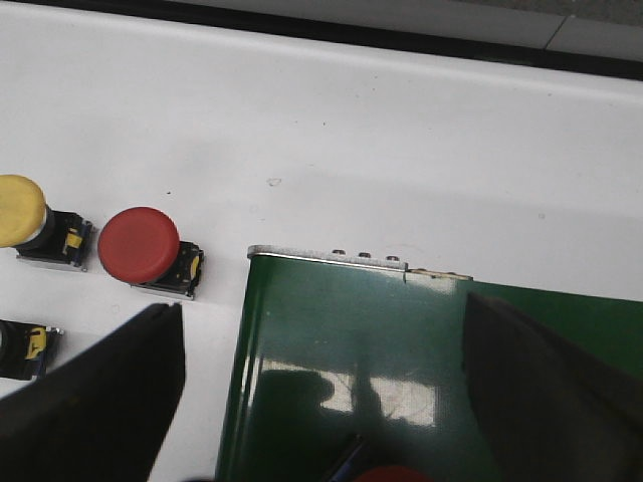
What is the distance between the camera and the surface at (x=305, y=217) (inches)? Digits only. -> 13
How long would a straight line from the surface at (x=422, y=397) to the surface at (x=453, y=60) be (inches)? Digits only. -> 10
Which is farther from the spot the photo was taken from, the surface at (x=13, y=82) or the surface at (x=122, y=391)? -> surface at (x=13, y=82)
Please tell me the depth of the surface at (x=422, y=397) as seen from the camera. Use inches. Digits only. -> 9
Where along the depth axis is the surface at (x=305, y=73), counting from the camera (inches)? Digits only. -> 14
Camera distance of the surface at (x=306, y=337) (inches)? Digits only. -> 9
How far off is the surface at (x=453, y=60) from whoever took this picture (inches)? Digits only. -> 15
